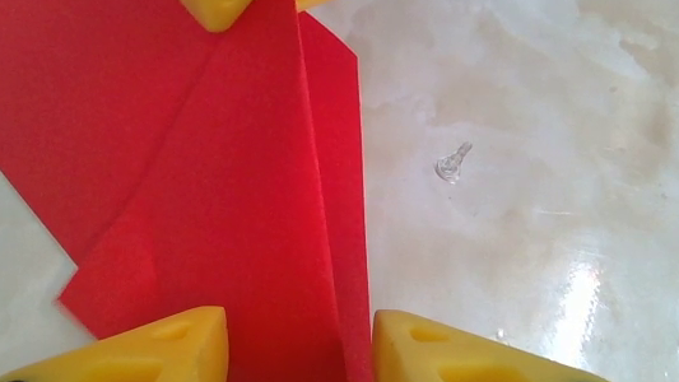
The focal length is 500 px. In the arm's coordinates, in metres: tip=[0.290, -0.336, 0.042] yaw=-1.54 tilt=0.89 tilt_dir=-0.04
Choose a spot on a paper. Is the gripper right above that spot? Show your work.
Paper: pixel (242, 199)
Spot straight below the gripper: (299, 335)
Gap right in the image ≈ -0.012 m
Gap up in the image ≈ 0.025 m
Image right, in the arm's axes = (cos(yaw), sin(yaw)) = (cos(-1.54), sin(-1.54)) = (0.031, -1.000)
Image up, in the arm's axes = (-sin(yaw), cos(yaw)) = (1.000, 0.031)
Move = gap right × image right + gap up × image up = -0.012 × (0.031, -1.000) + 0.025 × (1.000, 0.031) = (0.025, 0.013) m
Goal = tip + move = (0.290, -0.336) + (0.025, 0.013) = (0.315, -0.323) m
Distance to move = √(0.025² + 0.013²) = 0.028 m
Lined up (within 0.02 m)? 0.028 ≥ 0.02, so no
